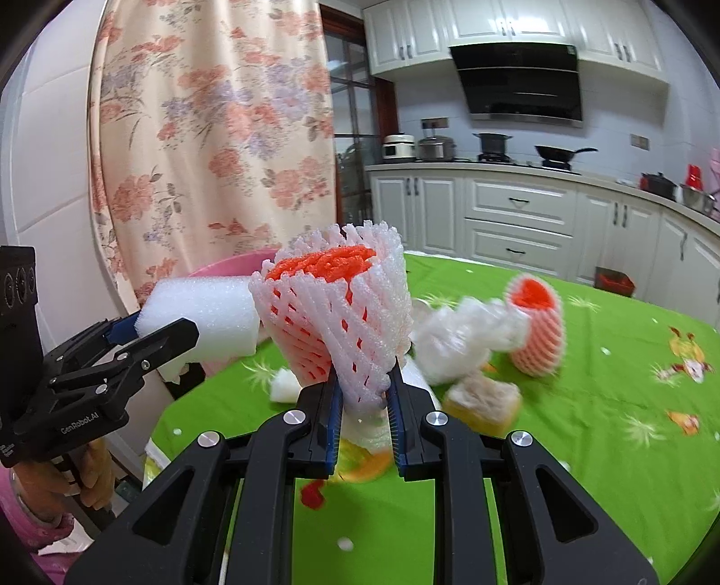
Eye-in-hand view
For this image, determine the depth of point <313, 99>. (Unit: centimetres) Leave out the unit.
66.2
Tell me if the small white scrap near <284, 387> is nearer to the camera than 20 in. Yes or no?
yes
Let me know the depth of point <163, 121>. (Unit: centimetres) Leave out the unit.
39.3
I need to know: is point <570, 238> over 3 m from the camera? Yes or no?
no
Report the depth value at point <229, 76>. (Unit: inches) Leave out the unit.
17.3
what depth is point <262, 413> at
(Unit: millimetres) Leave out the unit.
268
